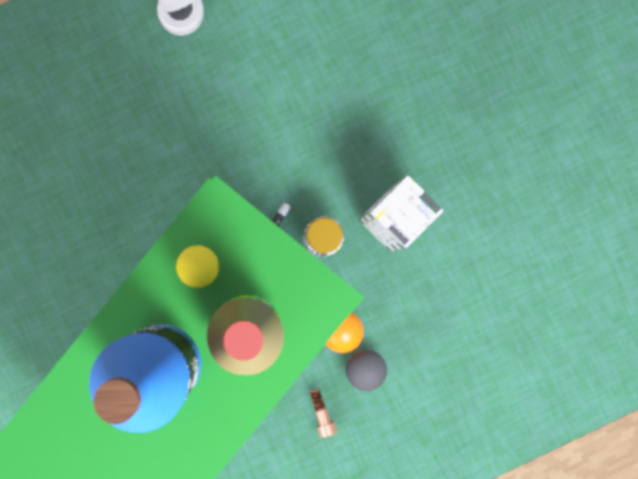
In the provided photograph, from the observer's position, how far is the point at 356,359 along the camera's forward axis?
1594mm

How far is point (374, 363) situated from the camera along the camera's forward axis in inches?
62.46

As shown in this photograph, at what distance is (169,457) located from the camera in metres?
0.96

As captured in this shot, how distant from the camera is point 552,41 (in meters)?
1.69

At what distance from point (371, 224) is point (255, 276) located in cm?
61.9

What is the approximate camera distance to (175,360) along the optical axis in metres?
0.77

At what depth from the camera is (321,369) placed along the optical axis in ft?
5.39

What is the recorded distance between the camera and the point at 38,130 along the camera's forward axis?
1.63 meters

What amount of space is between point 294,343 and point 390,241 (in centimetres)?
61.0

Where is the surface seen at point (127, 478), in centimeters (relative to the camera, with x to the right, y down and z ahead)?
(-18.5, 23.1, 95.3)

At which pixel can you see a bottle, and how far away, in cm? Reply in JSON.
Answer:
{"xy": [144, 378], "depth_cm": 71.9}

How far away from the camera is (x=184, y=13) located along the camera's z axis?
1588mm

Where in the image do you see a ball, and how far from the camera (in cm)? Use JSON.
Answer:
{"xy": [197, 266], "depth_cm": 92.5}

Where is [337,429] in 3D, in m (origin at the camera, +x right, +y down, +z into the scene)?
(0.030, 0.309, 1.626)
